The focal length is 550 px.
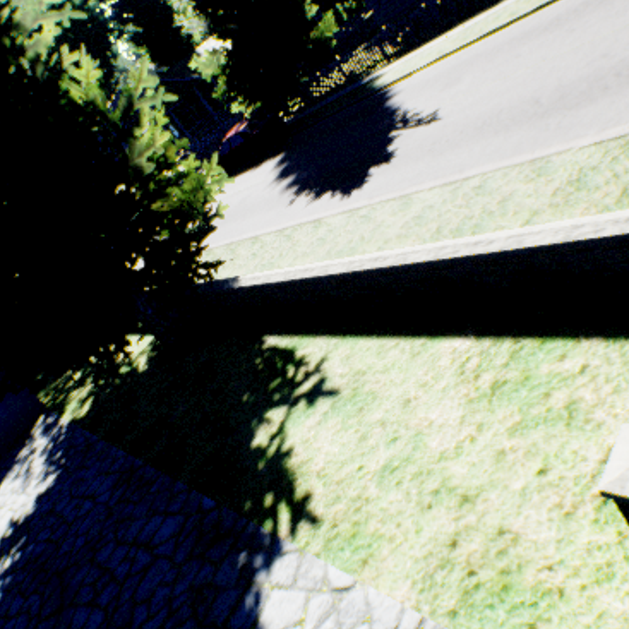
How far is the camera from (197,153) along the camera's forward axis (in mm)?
36431

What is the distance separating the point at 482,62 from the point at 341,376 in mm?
11317

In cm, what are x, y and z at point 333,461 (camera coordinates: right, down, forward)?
(19, 159, 600)

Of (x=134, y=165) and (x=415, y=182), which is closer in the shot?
(x=134, y=165)

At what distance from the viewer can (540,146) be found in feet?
29.0

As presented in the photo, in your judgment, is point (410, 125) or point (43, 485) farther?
point (410, 125)

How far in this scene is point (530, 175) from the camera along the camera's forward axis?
8034 millimetres

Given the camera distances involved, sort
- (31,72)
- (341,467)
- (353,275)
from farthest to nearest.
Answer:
(31,72) → (353,275) → (341,467)

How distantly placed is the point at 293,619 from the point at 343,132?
16.2 m

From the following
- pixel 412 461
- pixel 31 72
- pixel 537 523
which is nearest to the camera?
pixel 537 523

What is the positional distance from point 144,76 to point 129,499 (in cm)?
715

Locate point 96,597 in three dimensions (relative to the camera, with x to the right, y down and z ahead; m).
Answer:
(-2.67, 3.45, 6.68)

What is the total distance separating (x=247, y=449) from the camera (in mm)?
7179

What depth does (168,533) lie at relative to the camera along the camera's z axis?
6.79 meters

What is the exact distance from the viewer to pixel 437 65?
57.6 ft

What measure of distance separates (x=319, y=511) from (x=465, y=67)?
1378cm

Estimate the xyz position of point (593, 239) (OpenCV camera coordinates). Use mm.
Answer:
(2463, -676, 4981)

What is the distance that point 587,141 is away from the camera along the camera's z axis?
308 inches

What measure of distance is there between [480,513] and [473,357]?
188 centimetres

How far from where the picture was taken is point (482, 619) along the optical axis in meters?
3.86

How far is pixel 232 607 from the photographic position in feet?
17.3

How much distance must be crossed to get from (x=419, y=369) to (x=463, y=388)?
0.75 m
